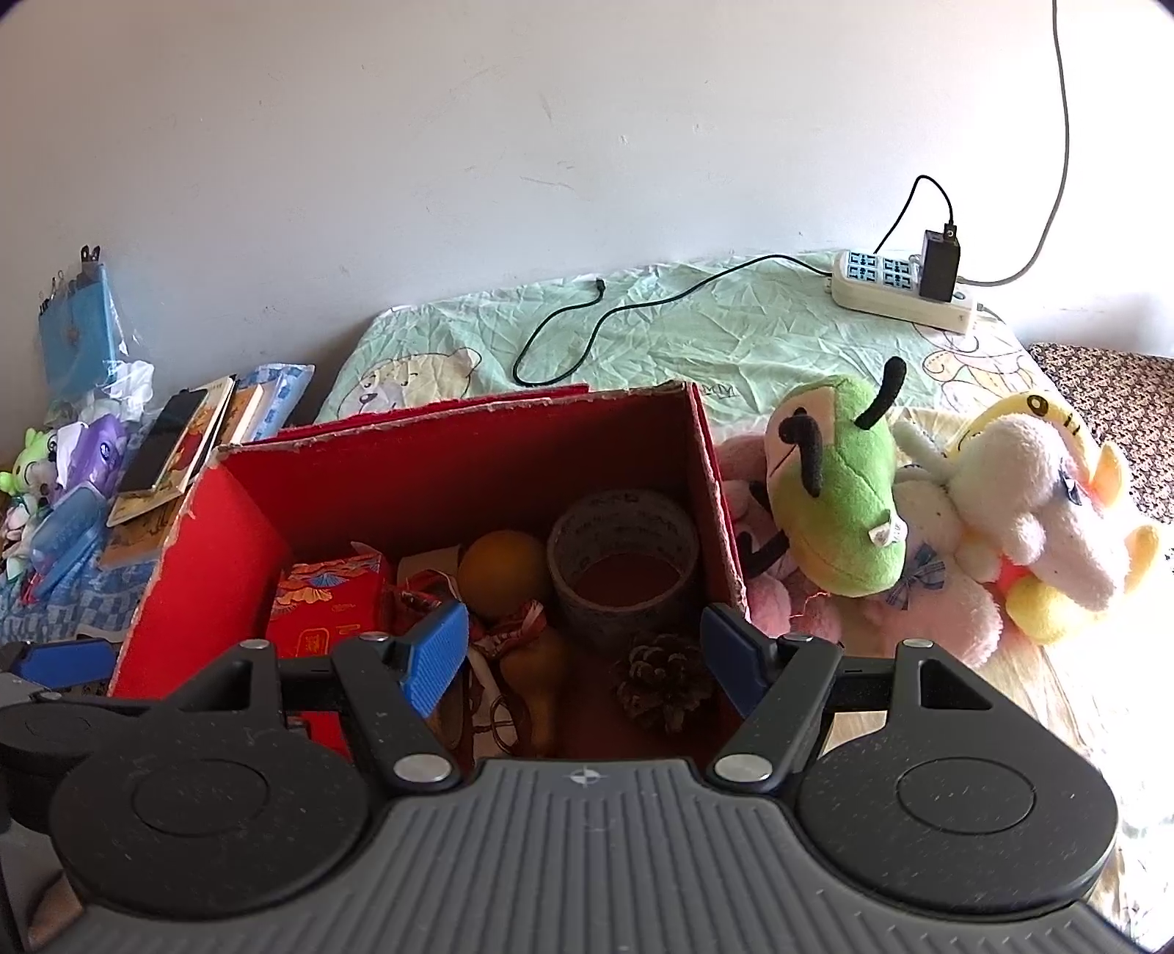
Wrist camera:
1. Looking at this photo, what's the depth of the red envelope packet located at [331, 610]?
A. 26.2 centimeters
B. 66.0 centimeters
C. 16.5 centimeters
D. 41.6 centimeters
A. 26.2 centimeters
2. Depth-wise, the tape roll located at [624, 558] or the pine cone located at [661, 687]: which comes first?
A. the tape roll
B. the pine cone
B. the pine cone
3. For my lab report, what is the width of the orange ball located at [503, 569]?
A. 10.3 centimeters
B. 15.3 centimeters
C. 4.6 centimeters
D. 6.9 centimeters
C. 4.6 centimeters
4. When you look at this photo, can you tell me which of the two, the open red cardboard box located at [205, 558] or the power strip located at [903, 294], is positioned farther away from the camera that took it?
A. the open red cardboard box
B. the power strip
B. the power strip
